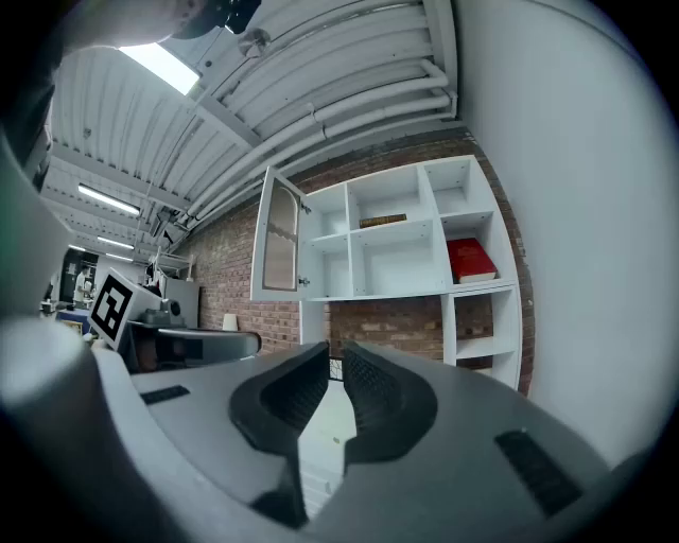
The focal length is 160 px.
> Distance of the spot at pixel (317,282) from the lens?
The z-distance from the camera to the spot at pixel (317,282) is 96.8 centimeters.
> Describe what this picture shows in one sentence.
A fisheye view past a dark gripper shows a white shelving unit with an open cabinet door and a couple of books, set against a brick wall in a room with an exposed white ceiling.
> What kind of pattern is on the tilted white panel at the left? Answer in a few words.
A black-and-white square fiducial marker
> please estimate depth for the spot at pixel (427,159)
Along the camera's viewing axis, the spot at pixel (427,159) is 98.1 centimeters out.
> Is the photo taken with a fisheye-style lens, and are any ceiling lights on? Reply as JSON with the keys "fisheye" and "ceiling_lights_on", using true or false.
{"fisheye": true, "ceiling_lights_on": true}
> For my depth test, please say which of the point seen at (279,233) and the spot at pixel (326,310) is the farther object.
When the point seen at (279,233) and the spot at pixel (326,310) are compared by camera distance, the farther is the spot at pixel (326,310).
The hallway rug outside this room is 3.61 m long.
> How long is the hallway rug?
The hallway rug is 3.61 m long.
